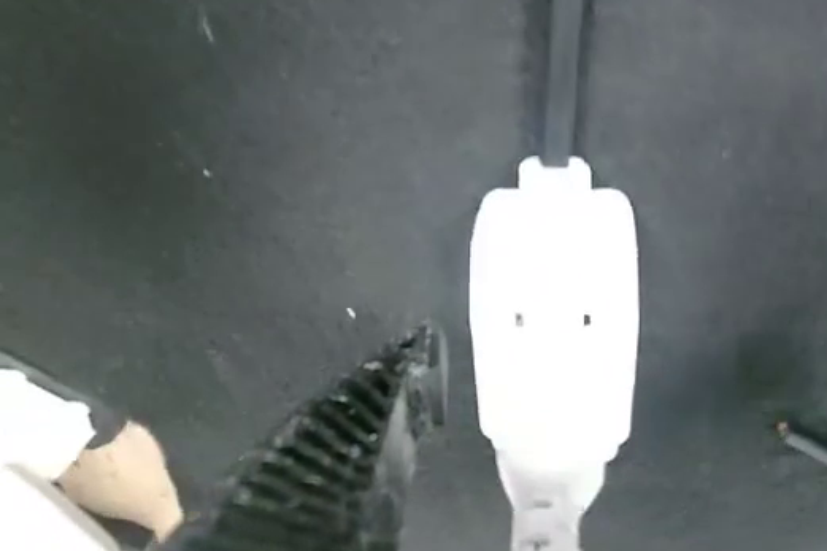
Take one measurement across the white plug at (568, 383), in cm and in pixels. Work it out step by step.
Physical span ≈ 3.0 cm
Edges: (476, 383), (634, 383)
Apparent span = 634 - 476 = 158 px
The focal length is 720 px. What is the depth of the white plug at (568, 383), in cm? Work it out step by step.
Distance = focal length × physical span / apparent span = 720 × 3.0 / 158 = 13.7 cm
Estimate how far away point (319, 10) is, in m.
0.124
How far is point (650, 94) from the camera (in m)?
0.127
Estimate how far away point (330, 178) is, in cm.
14.0
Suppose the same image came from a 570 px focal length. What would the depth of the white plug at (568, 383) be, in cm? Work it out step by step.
Distance = focal length × physical span / apparent span = 570 × 3.0 / 158 = 10.8 cm
